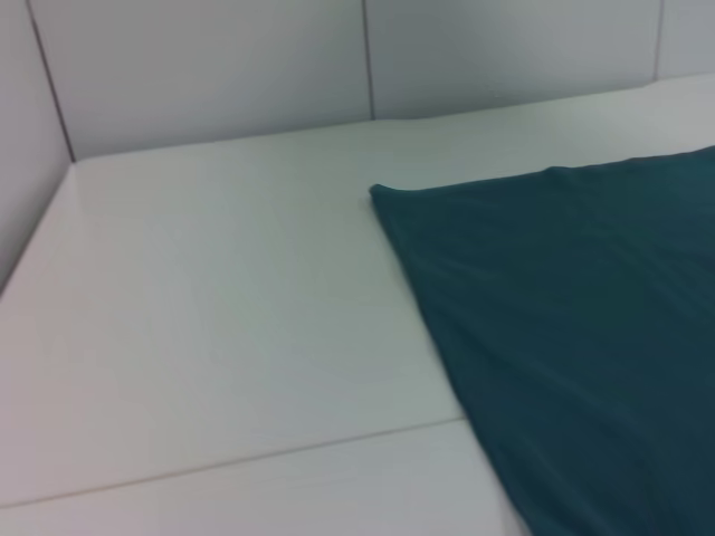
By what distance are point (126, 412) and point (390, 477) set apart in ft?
0.541

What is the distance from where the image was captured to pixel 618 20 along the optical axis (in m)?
0.902

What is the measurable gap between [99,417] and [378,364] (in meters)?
0.167

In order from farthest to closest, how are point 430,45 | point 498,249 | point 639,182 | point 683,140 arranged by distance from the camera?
point 430,45 > point 683,140 > point 639,182 > point 498,249

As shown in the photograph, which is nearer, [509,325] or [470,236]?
[509,325]

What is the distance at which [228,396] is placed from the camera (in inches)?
16.02

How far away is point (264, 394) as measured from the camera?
1.333 feet

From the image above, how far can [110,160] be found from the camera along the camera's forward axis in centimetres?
83.9

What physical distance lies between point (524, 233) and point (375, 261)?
0.412 feet

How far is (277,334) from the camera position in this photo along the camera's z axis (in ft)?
1.516

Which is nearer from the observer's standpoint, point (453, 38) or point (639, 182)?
point (639, 182)

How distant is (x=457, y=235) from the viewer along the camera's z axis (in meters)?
0.570

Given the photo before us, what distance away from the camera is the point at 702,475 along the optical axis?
0.320 meters

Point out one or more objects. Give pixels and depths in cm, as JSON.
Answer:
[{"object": "shirt", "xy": [581, 313], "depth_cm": 45.0}]

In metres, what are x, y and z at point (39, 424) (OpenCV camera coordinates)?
(-0.181, 0.089, 0.400)

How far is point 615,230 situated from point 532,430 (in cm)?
25.5

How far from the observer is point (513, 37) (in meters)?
0.891

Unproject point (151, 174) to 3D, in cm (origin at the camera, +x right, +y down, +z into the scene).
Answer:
(-22.5, -11.2, 77.6)
